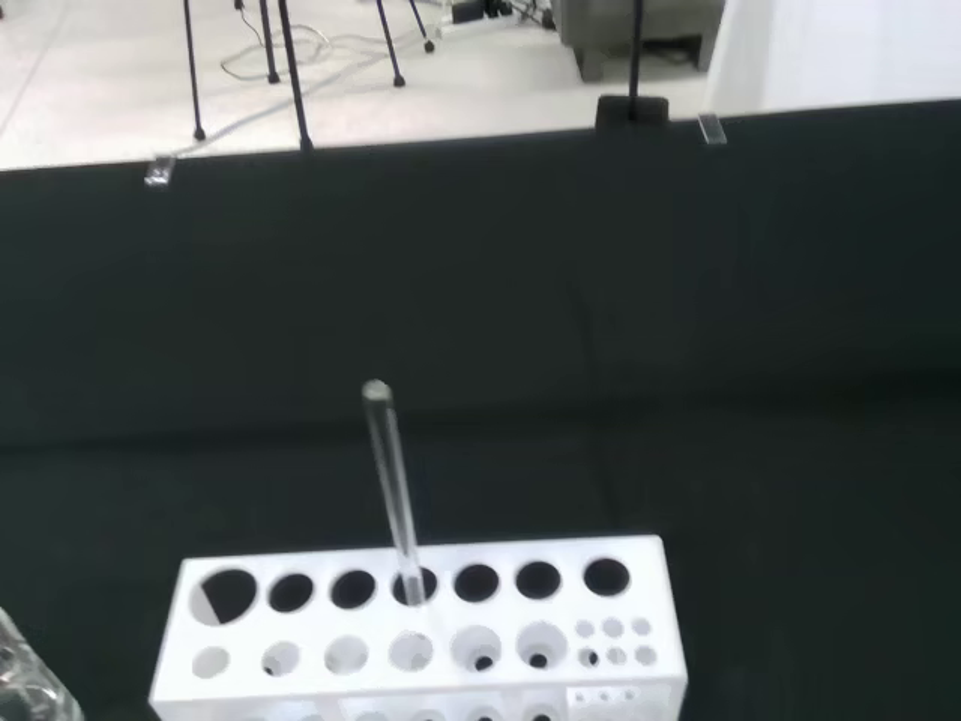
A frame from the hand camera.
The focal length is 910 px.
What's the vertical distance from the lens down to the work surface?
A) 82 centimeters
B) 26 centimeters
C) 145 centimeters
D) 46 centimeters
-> D
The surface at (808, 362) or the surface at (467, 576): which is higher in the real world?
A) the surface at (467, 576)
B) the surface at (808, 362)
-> A
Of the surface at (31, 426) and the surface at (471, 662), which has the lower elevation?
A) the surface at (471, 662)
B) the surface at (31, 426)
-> B
